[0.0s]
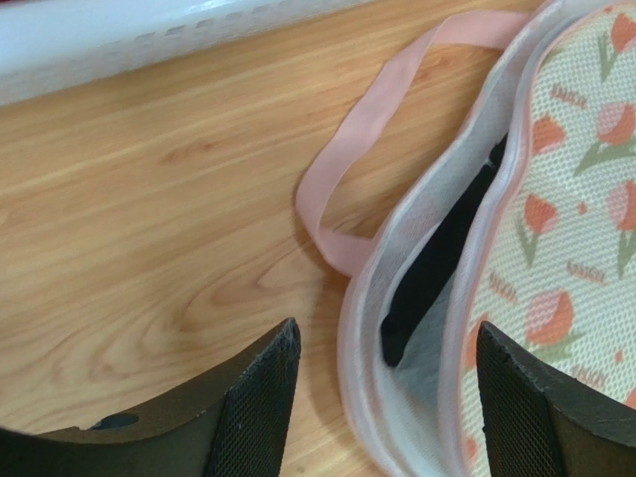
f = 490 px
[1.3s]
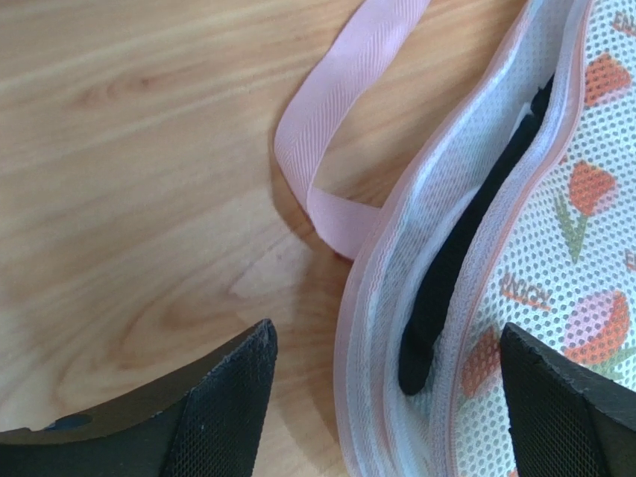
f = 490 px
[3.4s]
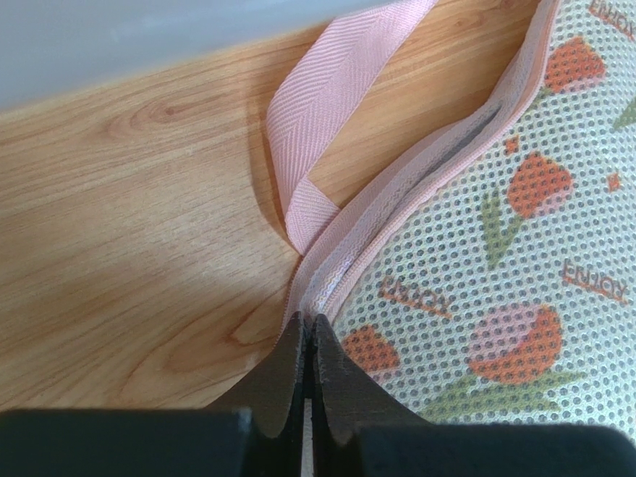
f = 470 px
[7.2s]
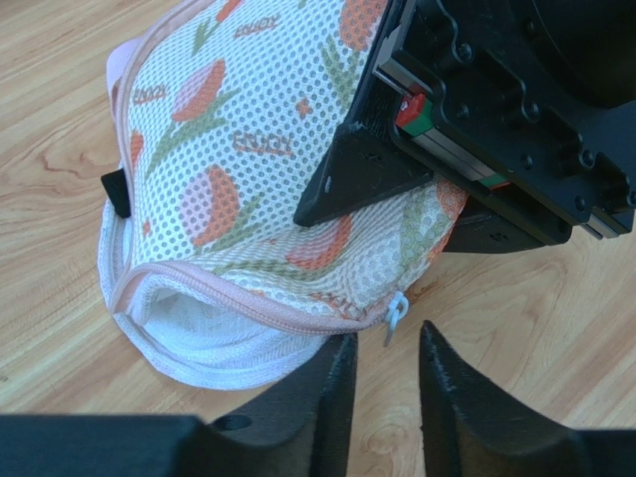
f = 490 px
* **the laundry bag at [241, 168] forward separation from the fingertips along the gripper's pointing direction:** 4.3 centimeters
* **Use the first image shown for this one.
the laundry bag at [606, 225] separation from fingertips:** 14.5 centimeters
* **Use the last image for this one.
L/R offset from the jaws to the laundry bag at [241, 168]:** 4.7 centimeters left
